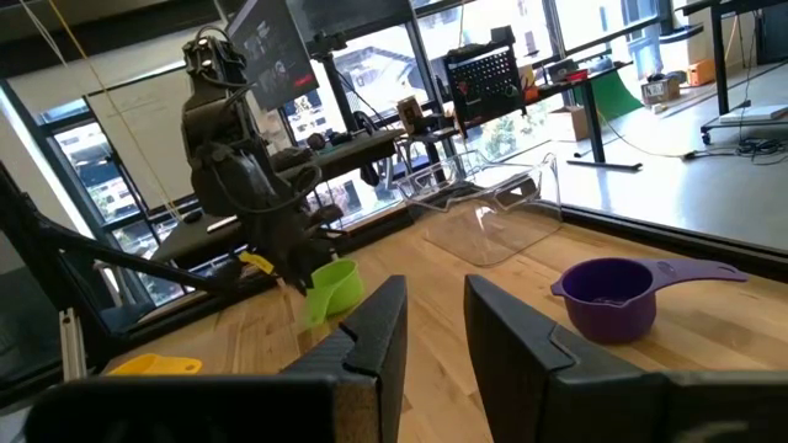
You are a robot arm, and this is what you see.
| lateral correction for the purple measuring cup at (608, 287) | right |
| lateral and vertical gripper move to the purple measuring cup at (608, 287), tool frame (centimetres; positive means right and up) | [17.9, -12.9] |
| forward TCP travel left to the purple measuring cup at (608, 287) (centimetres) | 22.6 |
